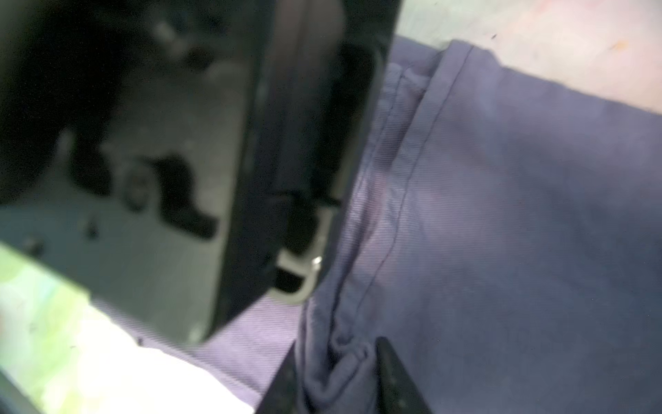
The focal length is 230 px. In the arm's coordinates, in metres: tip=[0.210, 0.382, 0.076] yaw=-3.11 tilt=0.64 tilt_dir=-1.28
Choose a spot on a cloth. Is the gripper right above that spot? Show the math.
Cloth: pixel (497, 263)
Spot straight below the gripper: (349, 314)
Gap right in the image ≈ 0.086 m
Gap up in the image ≈ 0.029 m
Image right, in the arm's axes = (cos(yaw), sin(yaw)) = (cos(-3.11), sin(-3.11)) = (-1.000, -0.032)
Image up, in the arm's axes = (-sin(yaw), cos(yaw)) = (0.032, -1.000)
Move = gap right × image right + gap up × image up = 0.086 × (-1.000, -0.032) + 0.029 × (0.032, -1.000) = (-0.085, -0.032) m
New position = tip + move = (0.210, 0.382) + (-0.085, -0.032) = (0.125, 0.350) m
Length of the move = √((-0.085)² + (-0.032)²) = 0.091 m
Lined up (within 0.02 m)? 0.091 ≥ 0.02, so no
